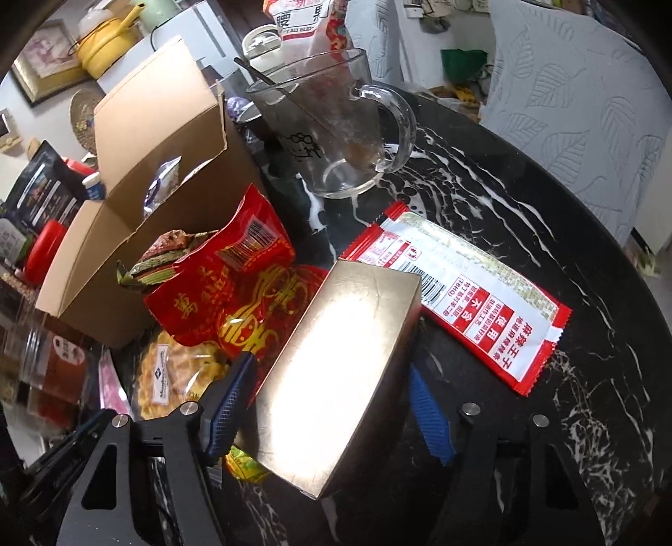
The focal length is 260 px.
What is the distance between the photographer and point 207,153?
0.315 meters

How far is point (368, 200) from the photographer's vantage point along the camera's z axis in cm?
19.5

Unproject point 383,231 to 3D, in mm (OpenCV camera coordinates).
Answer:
(34, -36, 164)

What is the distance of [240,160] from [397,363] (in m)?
0.153

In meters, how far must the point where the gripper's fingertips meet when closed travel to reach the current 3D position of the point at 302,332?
0.029

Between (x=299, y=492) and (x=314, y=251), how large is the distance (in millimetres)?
158

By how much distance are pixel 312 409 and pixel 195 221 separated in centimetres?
14.0

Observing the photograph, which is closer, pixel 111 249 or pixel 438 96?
pixel 111 249

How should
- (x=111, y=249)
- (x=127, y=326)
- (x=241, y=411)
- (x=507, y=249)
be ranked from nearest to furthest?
(x=241, y=411), (x=507, y=249), (x=127, y=326), (x=111, y=249)

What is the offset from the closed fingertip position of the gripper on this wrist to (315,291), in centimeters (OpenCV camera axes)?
(-1.0, -3.4, 1.6)

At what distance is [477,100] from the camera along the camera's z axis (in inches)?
49.27

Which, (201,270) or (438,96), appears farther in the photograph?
(438,96)

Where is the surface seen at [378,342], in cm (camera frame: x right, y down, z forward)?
(1.9, 2.2, 9.9)

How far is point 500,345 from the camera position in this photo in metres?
0.107

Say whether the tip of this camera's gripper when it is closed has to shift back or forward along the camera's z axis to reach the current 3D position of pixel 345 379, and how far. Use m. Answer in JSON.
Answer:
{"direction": "back", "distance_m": 0.037}

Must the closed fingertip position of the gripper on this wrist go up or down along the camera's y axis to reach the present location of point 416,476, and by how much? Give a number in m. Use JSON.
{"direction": "down", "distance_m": 0.056}

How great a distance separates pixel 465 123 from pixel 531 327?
238 millimetres

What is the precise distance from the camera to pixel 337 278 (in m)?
0.125

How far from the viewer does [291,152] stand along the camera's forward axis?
17.0 centimetres

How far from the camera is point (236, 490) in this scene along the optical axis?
0.377ft

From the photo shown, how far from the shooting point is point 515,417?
0.093 m

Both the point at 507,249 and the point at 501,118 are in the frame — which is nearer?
the point at 507,249

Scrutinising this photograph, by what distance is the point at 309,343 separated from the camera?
0.105 metres

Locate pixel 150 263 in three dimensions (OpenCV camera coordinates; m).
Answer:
(-0.097, -0.013, 0.114)

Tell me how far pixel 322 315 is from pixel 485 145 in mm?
229

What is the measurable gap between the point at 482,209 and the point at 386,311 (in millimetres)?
121

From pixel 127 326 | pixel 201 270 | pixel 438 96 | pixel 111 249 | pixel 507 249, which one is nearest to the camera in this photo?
pixel 201 270
